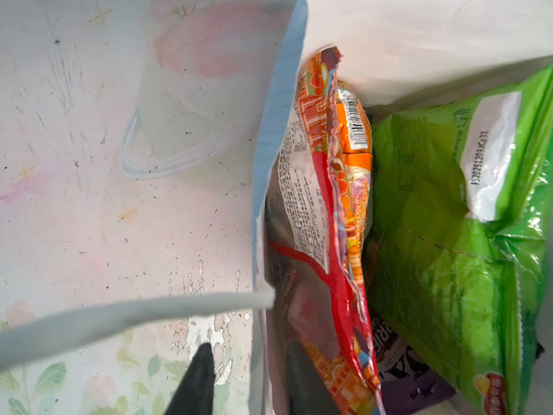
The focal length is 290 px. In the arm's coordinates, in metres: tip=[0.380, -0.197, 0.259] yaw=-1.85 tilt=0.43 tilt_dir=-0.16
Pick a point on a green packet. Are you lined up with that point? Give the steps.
Green packet: at (465, 159)
Where the gripper would land: (251, 323)
Offset right in the picture ~ 0.102 m
Offset up in the picture ~ 0.056 m
Picture right, in the arm's axes = (cos(yaw), sin(yaw)) = (cos(-1.85), sin(-1.85)) = (-0.276, -0.961)
Picture up, in the arm's axes = (-sin(yaw), cos(yaw)) = (0.961, -0.276)
Move = offset right * picture right + offset up * picture up = 0.102 * (-0.276, -0.961) + 0.056 * (0.961, -0.276) = (0.026, -0.113) m
Target = tip + move = (0.380, -0.197) + (0.026, -0.113) = (0.406, -0.310) m
Distance to move = sqrt(0.026**2 + (-0.113)**2) = 0.116 m
Lined up (within 0.02 m)? 0.116 >= 0.02, so no
